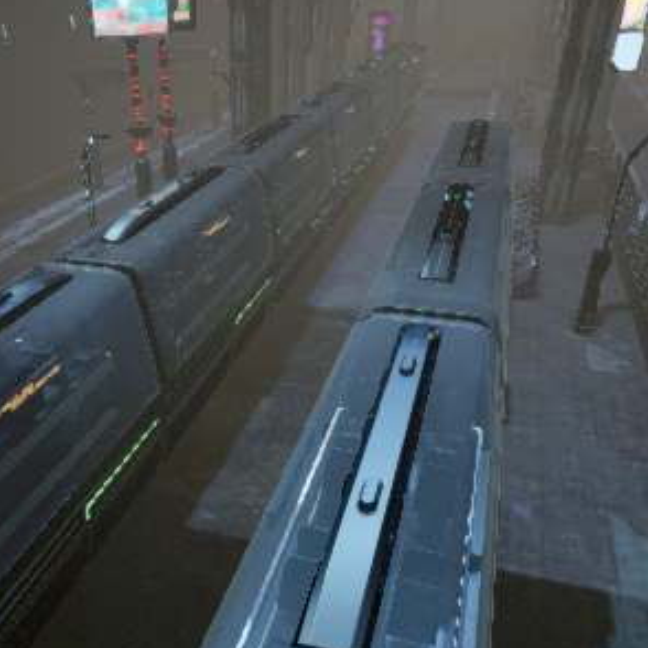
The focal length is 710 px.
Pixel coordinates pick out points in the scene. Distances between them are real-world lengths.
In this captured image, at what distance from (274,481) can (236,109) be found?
2098cm

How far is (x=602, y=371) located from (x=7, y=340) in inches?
687

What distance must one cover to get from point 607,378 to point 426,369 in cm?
1250

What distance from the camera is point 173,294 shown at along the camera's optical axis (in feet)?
54.0

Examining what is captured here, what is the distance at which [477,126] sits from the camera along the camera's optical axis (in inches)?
939

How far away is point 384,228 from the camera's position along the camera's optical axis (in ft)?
116

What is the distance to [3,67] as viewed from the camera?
35.1 metres

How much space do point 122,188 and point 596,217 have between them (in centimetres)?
2272

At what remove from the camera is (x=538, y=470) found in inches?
640

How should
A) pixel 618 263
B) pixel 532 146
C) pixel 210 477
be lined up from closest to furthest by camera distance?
1. pixel 210 477
2. pixel 618 263
3. pixel 532 146

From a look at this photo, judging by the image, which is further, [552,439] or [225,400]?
[225,400]

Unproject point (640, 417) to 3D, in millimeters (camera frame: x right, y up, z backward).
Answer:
(7661, -2440, -18483)

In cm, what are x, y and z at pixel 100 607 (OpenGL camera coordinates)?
(-447, -567, -1307)

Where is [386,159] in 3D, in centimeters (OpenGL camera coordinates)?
(368, 1019, -4786)

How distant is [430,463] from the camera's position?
9.07 metres

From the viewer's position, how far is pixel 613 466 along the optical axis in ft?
54.3

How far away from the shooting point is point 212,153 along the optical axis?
1753 inches

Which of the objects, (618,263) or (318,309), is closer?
(318,309)

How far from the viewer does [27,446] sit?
34.2 ft

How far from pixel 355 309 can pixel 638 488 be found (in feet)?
41.8

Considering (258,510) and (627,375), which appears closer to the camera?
(258,510)

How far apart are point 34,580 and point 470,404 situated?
775 centimetres

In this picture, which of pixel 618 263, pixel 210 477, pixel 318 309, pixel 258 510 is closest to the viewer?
pixel 258 510
